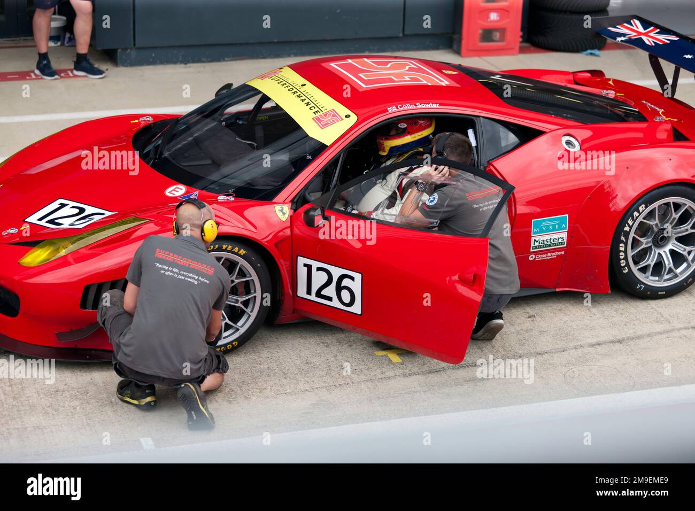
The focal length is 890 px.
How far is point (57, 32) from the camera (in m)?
10.109
